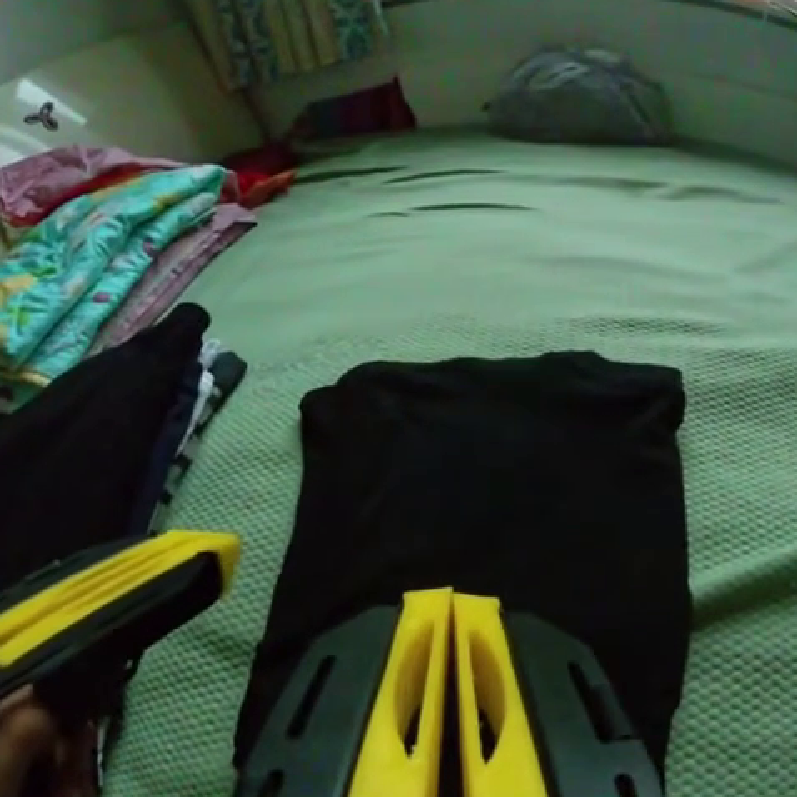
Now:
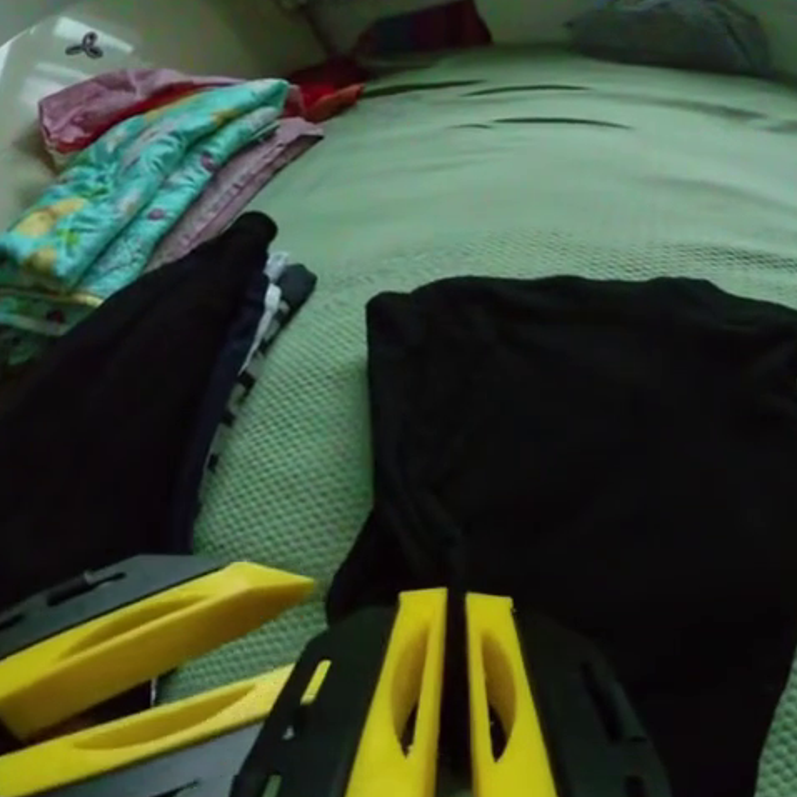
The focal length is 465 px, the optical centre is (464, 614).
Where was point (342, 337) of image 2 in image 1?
[269, 421]
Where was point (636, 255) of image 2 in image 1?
[531, 333]
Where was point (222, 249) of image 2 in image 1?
[160, 337]
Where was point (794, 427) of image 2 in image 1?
[671, 474]
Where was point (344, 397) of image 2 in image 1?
[271, 476]
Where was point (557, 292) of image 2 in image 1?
[457, 372]
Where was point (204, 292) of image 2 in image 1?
[143, 379]
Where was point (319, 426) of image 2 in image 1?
[248, 503]
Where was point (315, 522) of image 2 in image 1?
[247, 591]
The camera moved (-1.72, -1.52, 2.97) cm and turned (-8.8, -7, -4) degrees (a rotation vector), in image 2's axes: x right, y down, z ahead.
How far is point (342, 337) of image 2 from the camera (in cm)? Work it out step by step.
Same point in image 1: (269, 421)
Lens distortion: too large to triangulate
Estimated depth: about 36.0 cm
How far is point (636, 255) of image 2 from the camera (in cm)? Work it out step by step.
Same point in image 1: (531, 333)
Lens distortion: too large to triangulate
Estimated depth: about 33.0 cm
